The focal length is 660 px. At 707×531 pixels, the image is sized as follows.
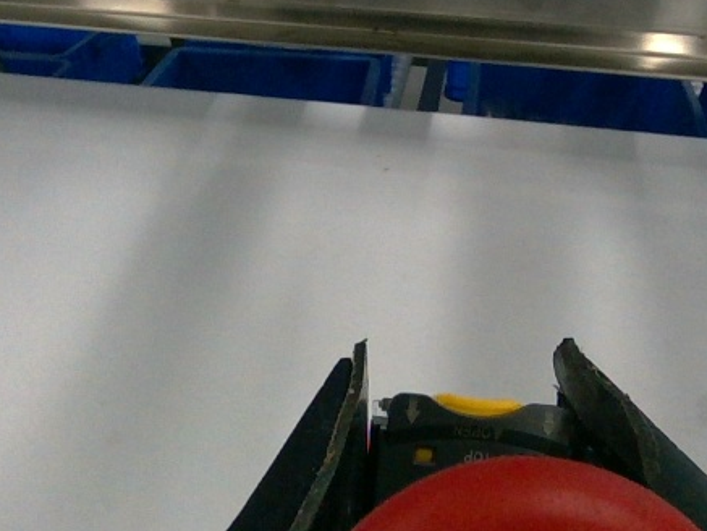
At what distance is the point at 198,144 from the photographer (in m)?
0.522

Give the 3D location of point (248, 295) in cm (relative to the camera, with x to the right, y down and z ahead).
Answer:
(-6.7, 1.9, 43.0)

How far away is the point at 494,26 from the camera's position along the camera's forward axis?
1.388 ft

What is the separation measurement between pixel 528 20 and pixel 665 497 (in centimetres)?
40.5

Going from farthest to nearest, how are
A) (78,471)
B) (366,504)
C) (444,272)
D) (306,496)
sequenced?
(444,272)
(78,471)
(366,504)
(306,496)

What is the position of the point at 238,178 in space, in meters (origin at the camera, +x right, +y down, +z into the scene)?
(-0.086, -0.066, 0.496)

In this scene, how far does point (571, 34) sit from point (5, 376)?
416 millimetres

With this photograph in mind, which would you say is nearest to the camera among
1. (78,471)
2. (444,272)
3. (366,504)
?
(366,504)

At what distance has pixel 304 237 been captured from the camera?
45.6 cm

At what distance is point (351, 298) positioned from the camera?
0.422 m

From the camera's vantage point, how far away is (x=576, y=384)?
0.085 m

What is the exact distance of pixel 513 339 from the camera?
15.59 inches

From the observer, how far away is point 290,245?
0.453 metres

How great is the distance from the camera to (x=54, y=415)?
0.387 meters

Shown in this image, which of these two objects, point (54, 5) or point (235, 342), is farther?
point (54, 5)

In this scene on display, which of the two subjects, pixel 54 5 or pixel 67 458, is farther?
pixel 54 5

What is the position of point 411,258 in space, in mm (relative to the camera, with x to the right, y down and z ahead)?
(40, -5, 439)

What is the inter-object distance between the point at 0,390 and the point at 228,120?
0.854 feet

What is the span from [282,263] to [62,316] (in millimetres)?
143

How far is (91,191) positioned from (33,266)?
72 mm

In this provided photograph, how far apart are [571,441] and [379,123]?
462mm

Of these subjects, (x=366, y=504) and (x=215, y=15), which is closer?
(x=366, y=504)

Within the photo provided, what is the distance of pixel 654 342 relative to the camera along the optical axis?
1.276 ft
